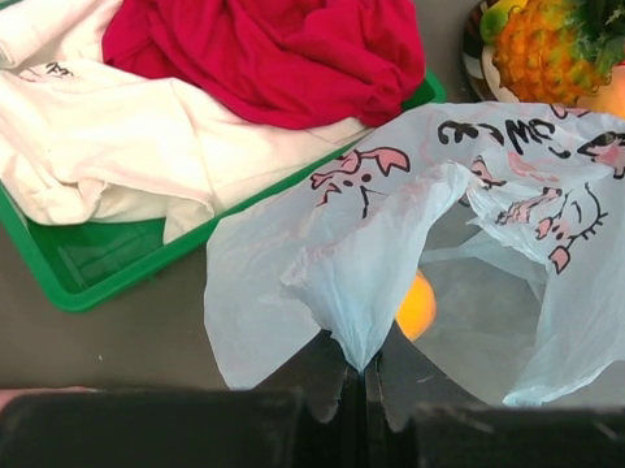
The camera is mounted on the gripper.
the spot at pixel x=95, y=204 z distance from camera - 403 millimetres
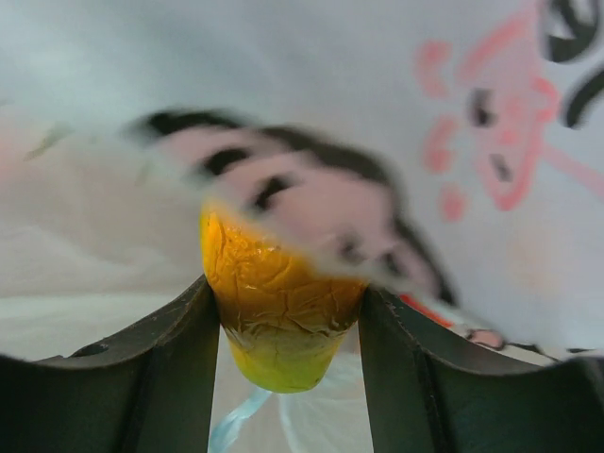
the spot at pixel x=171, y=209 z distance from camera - 282 millimetres
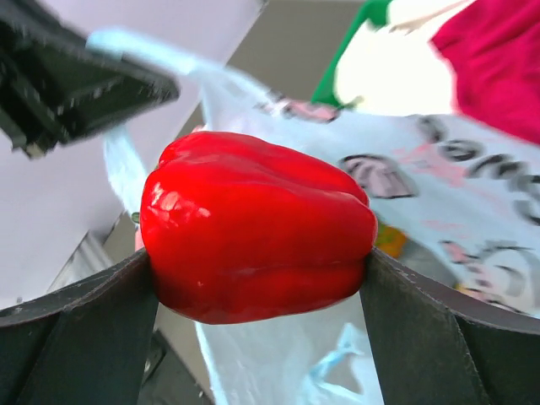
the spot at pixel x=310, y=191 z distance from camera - 121 millimetres
